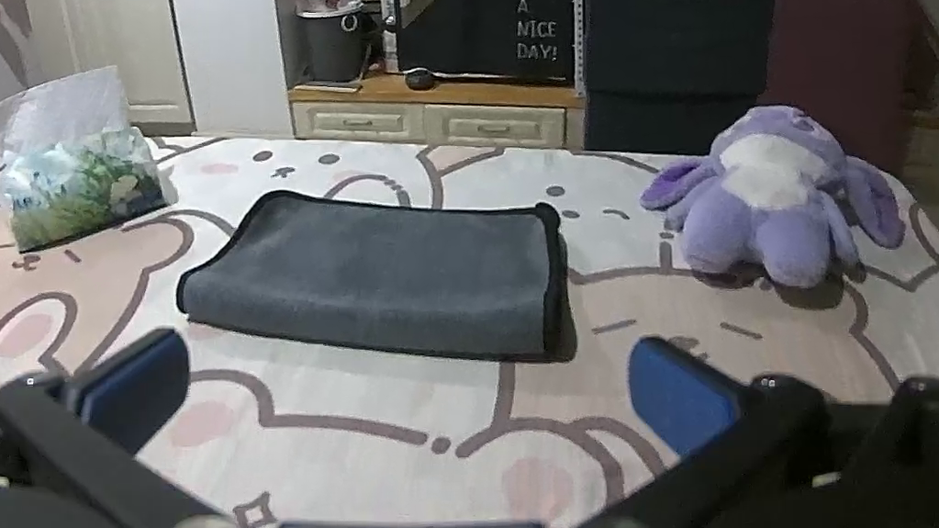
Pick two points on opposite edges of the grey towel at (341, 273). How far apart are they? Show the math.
Physical span ≈ 29.8 cm
Opposite edges: (198, 267), (563, 283)
Apparent span = √((563 − 198)² + (283 − 267)²) = 365 px
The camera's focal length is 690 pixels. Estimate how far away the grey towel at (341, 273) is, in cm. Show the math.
Distance from the camera = focal length × physical span ÷ apparent span = 690 × 29.8 ÷ 365 = 56.3 cm
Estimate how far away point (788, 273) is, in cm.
46.4
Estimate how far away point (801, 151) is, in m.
0.542
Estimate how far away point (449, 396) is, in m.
0.442
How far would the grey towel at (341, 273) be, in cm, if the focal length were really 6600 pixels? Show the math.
Distance from the camera = focal length × physical span ÷ apparent span = 6600 × 29.8 ÷ 365 = 538.8 cm
